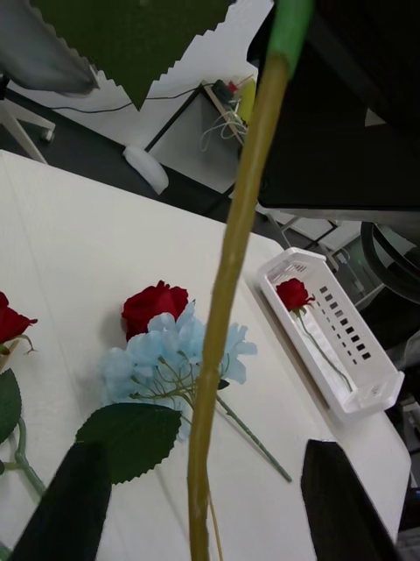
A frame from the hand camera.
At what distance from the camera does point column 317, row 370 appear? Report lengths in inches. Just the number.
27.1
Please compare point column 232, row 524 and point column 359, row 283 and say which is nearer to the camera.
point column 232, row 524
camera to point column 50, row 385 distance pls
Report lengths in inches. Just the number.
12.2
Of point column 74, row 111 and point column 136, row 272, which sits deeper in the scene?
point column 74, row 111
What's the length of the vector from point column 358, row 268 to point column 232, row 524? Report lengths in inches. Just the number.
217.1
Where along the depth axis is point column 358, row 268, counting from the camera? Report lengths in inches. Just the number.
210.5
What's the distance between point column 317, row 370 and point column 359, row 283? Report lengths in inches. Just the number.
201.2
